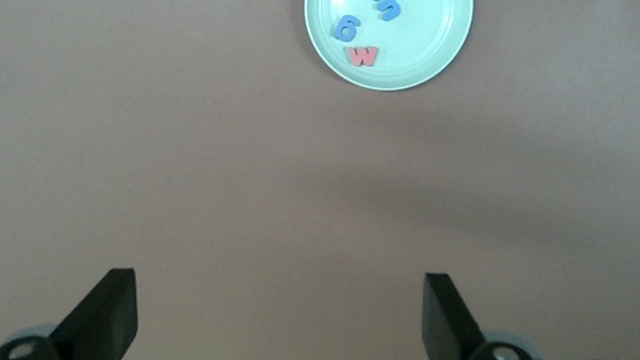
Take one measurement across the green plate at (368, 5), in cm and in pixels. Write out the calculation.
Actual size: about 20.2 cm
Opposite edges: (304, 5), (474, 5)
Apparent size = 474 - 304 = 170 px
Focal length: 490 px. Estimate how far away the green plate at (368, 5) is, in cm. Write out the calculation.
Depth = focal length * actual size / apparent size = 490 * 20.2 / 170 = 58.2 cm
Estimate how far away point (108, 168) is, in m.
0.642
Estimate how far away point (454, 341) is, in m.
0.115
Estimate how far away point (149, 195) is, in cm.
64.7
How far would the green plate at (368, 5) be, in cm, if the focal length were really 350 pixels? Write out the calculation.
Depth = focal length * actual size / apparent size = 350 * 20.2 / 170 = 41.6 cm
